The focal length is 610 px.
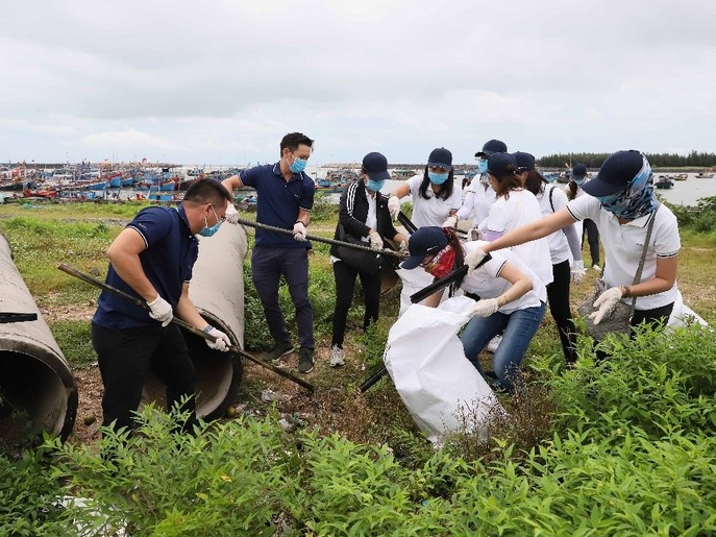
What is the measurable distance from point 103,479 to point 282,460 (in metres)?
0.64

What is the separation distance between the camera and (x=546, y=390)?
9.66 feet

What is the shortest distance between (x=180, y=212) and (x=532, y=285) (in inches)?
77.1

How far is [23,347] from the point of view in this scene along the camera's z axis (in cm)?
297

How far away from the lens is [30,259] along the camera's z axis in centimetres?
881

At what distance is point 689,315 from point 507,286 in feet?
3.26

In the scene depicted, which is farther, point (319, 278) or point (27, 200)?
point (27, 200)

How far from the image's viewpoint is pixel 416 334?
325 cm

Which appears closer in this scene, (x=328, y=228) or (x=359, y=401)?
(x=359, y=401)

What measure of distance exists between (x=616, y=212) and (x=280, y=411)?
8.13ft

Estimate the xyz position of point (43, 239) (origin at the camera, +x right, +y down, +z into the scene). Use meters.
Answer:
(-5.33, -0.49, 10.29)

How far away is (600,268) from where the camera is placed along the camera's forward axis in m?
9.30

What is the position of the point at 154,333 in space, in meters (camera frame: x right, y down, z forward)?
(-1.05, 0.33, 3.14)

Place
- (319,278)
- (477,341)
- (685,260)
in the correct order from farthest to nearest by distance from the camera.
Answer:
(685,260) → (319,278) → (477,341)

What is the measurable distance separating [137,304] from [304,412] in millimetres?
1611

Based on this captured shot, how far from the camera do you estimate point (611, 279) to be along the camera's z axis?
136 inches

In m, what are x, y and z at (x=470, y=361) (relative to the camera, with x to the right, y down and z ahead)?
(0.68, 0.56, 3.71)

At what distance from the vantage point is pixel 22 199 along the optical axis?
31.7 m

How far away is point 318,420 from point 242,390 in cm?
144

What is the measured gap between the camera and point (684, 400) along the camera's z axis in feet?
7.99

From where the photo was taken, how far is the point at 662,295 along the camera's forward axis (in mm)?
3334

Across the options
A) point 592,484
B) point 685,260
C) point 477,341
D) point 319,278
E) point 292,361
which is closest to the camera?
point 592,484

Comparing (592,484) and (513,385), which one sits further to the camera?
(513,385)
